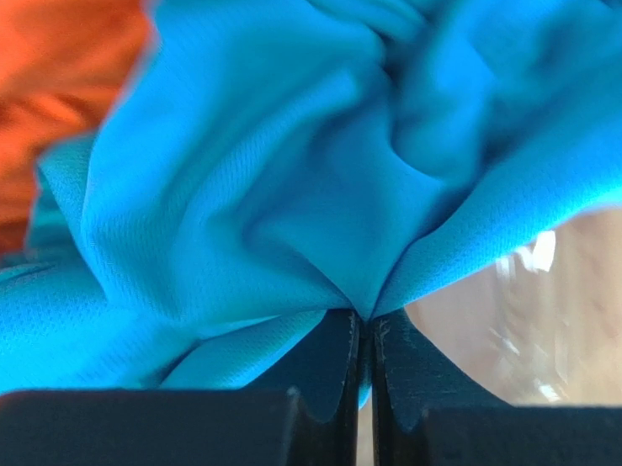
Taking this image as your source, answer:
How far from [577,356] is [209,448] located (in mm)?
376

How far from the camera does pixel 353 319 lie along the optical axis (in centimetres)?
11.0

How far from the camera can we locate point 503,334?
323 mm

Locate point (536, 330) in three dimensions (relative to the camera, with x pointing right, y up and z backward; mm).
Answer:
(143, -61, -333)

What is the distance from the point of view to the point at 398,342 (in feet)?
0.315

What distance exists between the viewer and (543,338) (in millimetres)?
337

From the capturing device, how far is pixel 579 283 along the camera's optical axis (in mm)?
336

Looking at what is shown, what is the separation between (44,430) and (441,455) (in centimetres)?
2.3

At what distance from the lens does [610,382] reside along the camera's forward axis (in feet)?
1.216

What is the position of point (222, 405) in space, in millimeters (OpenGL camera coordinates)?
(-5, -10, -34)

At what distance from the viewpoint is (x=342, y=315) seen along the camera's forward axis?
113 millimetres

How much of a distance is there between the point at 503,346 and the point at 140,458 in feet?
1.067

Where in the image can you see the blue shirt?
[356, 139]

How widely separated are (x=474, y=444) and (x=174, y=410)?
0.058ft

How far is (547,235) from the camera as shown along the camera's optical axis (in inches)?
12.55
